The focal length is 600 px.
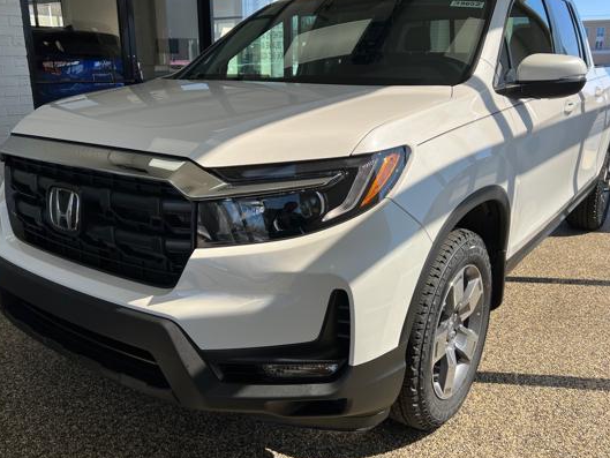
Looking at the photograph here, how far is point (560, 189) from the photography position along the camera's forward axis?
354 cm

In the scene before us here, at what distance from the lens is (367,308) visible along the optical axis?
1.77 meters

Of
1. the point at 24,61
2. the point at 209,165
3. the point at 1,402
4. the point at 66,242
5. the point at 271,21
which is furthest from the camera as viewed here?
the point at 24,61

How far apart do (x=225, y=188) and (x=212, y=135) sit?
0.67 feet

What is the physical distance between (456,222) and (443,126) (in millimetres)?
344

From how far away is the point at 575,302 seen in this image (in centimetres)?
367

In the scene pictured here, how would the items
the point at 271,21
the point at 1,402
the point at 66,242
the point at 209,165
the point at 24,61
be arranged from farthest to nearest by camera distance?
the point at 24,61, the point at 271,21, the point at 1,402, the point at 66,242, the point at 209,165

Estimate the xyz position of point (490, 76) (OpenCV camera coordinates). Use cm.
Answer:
(81, -66, 257)

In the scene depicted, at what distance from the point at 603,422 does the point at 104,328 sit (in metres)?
2.01

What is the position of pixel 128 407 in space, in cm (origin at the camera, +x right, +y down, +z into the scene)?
(-77, 78, 265)

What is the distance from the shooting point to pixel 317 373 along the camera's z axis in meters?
1.82

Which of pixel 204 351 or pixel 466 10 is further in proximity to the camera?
pixel 466 10

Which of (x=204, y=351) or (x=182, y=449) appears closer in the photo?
(x=204, y=351)

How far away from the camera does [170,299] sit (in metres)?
1.79

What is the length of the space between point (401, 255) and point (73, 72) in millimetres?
4822

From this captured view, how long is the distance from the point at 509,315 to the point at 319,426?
6.54ft

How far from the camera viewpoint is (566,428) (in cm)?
244

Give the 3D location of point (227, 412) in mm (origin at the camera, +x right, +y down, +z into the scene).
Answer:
(-236, 561, 1852)

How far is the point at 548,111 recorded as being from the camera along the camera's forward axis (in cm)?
305

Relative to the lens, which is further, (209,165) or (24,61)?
(24,61)

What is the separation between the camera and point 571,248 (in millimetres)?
4733

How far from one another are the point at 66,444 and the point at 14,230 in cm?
88

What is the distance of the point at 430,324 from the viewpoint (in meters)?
2.04
